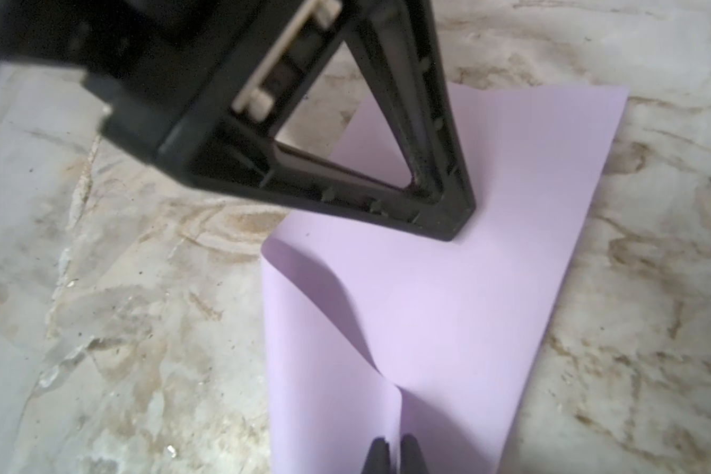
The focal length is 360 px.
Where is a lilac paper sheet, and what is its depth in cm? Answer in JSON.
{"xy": [406, 324], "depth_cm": 11.6}
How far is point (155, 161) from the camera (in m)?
0.061
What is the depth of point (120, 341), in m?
0.137
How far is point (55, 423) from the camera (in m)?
0.130
